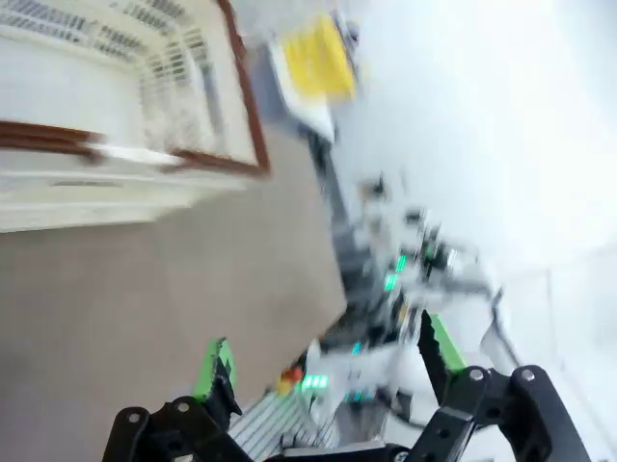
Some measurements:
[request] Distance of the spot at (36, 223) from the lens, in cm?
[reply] 27.8
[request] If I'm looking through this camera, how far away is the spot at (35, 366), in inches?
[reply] 10.1
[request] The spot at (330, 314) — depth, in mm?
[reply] 1046
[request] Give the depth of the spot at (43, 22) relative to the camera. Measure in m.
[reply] 0.268
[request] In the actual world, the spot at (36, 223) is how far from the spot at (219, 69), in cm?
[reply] 28.2
